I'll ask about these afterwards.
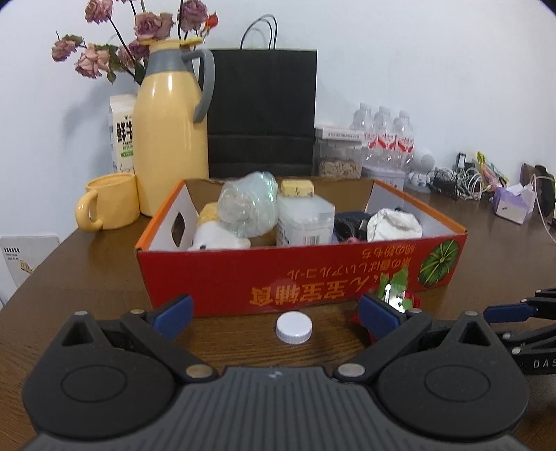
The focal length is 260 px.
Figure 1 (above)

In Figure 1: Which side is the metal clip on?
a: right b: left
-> a
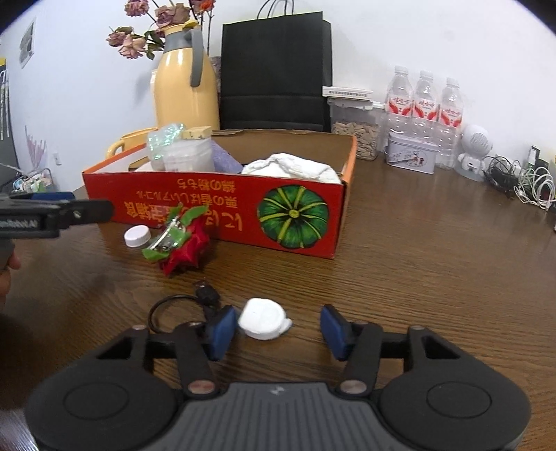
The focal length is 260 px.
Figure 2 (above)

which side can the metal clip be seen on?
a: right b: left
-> b
